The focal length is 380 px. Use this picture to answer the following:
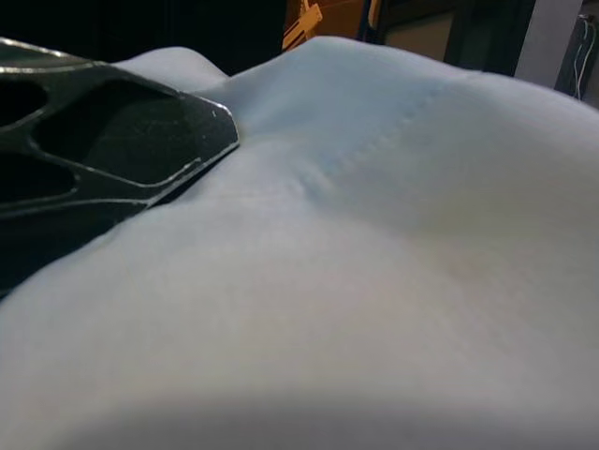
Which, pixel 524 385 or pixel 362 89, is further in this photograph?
pixel 362 89

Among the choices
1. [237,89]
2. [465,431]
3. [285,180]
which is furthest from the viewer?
[237,89]

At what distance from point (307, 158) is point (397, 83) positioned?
0.073ft

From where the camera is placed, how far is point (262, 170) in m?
0.07

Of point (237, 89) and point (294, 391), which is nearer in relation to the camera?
point (294, 391)

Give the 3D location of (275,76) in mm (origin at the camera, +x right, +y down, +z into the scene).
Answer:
(-5, -33, 87)

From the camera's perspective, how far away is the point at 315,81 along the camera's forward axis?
8.2 centimetres

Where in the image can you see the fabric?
[374,262]

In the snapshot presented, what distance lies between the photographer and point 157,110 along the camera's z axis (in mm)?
61

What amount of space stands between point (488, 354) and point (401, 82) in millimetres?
49

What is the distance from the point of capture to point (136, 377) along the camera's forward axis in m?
0.04

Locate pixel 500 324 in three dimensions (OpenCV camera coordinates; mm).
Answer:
(27, 14, 50)

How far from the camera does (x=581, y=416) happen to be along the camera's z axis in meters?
0.04

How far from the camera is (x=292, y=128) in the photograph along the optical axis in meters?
0.08

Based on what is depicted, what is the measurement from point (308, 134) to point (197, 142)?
22mm

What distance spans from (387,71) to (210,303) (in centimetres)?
5.5

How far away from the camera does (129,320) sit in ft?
0.15

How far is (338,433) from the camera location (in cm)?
4.4
